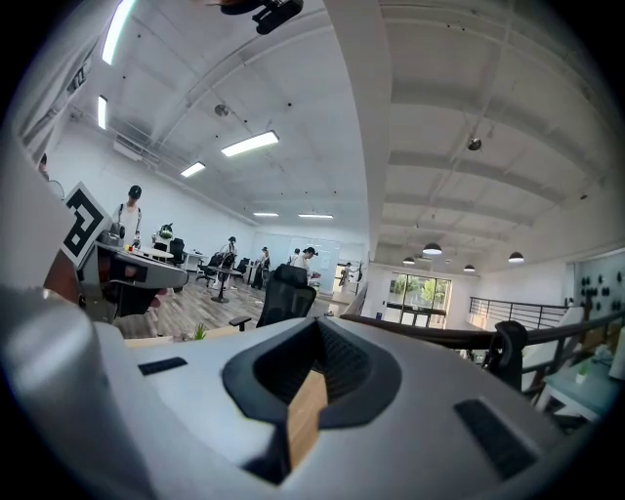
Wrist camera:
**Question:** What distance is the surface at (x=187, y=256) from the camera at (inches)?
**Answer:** About 153.8 in

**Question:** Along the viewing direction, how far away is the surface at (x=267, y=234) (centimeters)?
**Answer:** About 582.3 cm

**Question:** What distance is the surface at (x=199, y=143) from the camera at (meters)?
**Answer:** About 2.663 m

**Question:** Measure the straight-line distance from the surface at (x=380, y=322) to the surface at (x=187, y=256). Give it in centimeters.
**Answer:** About 565.7 cm

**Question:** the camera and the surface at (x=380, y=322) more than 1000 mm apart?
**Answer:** No

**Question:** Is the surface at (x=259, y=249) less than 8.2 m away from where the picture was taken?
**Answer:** Yes

